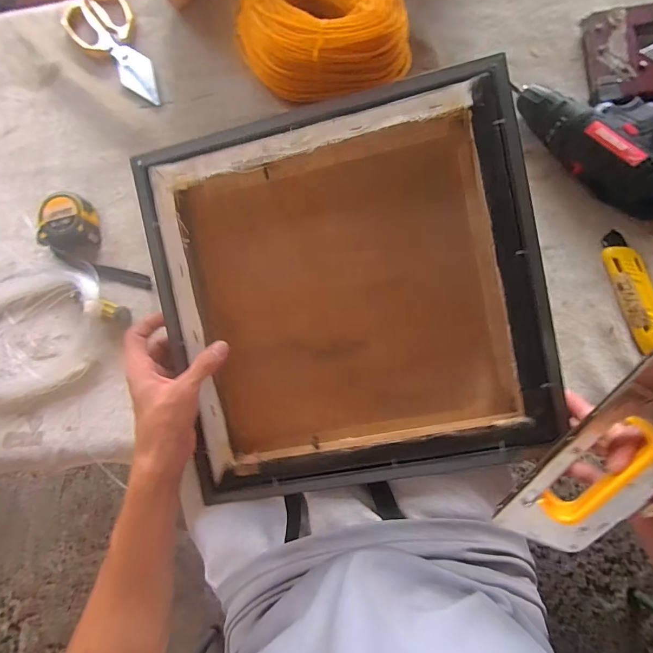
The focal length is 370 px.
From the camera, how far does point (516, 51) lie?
480 millimetres

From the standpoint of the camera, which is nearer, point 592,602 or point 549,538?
point 549,538

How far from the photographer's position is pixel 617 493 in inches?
10.18

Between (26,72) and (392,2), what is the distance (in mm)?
547

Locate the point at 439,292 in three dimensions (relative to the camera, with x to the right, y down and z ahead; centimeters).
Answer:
(10.4, -3.1, 34.3)

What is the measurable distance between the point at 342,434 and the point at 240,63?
52.6 cm

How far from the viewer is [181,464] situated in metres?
0.318

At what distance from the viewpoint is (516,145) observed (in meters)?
0.303

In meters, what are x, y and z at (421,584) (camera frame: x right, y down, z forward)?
(0.085, 0.234, 0.336)

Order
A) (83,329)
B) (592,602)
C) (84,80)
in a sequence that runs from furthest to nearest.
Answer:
(592,602) → (84,80) → (83,329)

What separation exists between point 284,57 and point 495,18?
30.1 cm

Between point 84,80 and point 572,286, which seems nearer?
point 572,286

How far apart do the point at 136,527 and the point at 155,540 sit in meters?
0.019

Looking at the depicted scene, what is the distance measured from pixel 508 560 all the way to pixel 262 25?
65.7 centimetres

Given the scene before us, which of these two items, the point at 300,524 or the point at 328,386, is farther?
the point at 300,524

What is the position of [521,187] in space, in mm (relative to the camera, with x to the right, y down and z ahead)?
(160, -114, 306)

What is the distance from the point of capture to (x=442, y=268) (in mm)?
340

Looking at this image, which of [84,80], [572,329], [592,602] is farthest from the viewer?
[592,602]

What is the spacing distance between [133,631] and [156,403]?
0.170m

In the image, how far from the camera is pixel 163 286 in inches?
13.33

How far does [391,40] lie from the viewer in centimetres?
43.2

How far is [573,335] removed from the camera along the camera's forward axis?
0.403 m

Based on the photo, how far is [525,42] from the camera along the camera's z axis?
1.586 feet
